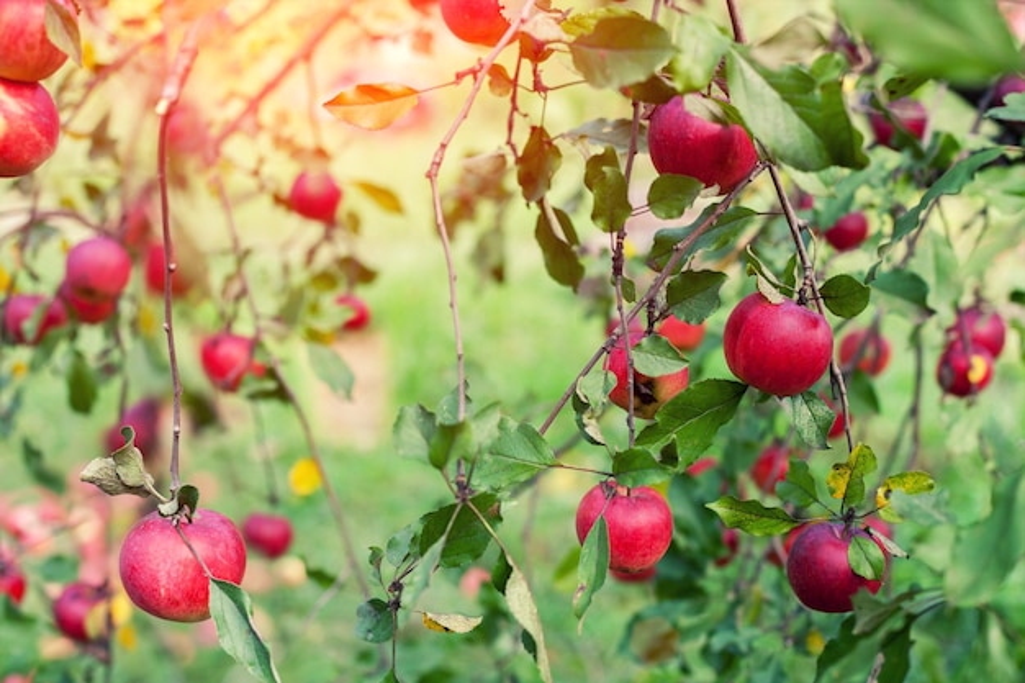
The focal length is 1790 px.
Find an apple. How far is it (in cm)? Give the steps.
Position in the image: (177, 564)
Edge pixels: (125, 585), (241, 538)
Size in the image = sqrt((241 - 125)^2 + (585 - 538)^2) = 125 px
Physical size ≈ 7.3 cm
Distance = focal length * physical size / size in the image = 1790 * 7.3 / 125 = 104.5 cm
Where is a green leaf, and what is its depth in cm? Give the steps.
Position in the image: (794, 115)
Edge pixels: (726, 64), (866, 164)
Size in the image = sqrt((866 - 726)^2 + (164 - 64)^2) = 172 px
Physical size ≈ 8.9 cm
Distance = focal length * physical size / size in the image = 1790 * 8.9 / 172 = 92.6 cm
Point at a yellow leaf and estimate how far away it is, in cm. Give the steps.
Position in the image: (372, 105)
Edge pixels: (326, 108), (418, 100)
Size in the image = sqrt((418 - 326)^2 + (108 - 100)^2) = 92 px
Physical size ≈ 5.6 cm
Distance = focal length * physical size / size in the image = 1790 * 5.6 / 92 = 109.0 cm
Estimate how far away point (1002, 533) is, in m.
0.833
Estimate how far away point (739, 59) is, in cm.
93.9
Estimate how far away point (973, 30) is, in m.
0.731
